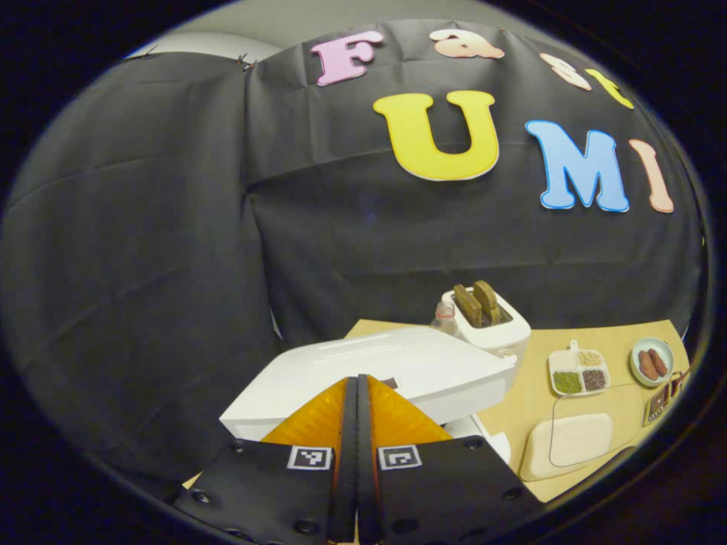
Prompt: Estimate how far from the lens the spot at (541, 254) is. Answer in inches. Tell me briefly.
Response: Roughly 23.2 in from the viewpoint.

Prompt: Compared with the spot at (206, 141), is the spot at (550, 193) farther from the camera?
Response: nope

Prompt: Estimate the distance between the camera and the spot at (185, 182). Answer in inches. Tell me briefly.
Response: About 23.1 in.

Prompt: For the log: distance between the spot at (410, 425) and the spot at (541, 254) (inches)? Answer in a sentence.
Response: I'd say 29.0 in.

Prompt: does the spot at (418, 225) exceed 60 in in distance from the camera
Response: nope

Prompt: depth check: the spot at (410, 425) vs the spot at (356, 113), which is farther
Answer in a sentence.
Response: The spot at (356, 113) is further.

